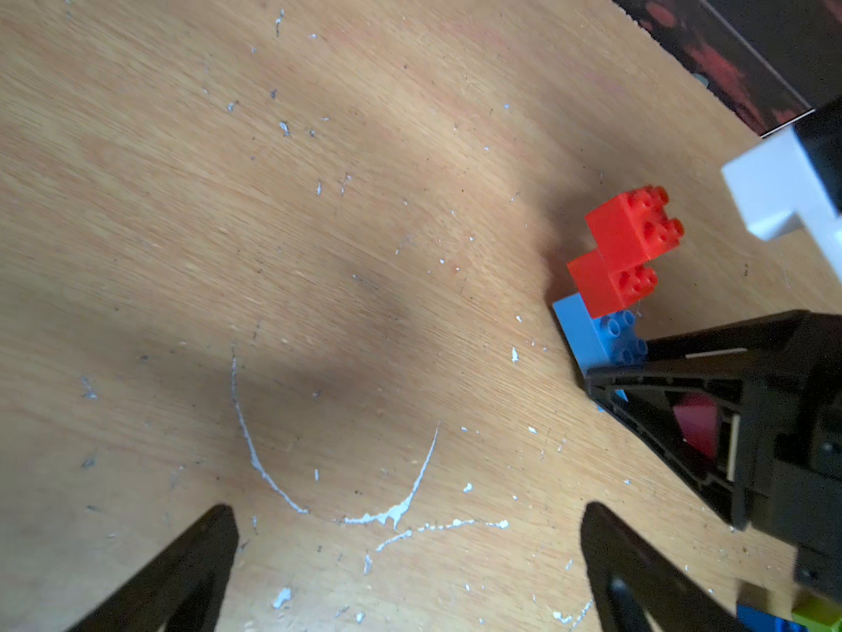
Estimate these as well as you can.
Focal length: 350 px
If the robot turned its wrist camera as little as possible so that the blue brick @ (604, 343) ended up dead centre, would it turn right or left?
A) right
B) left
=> A) right
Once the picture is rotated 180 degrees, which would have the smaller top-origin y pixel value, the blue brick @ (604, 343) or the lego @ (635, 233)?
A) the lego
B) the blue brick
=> B) the blue brick
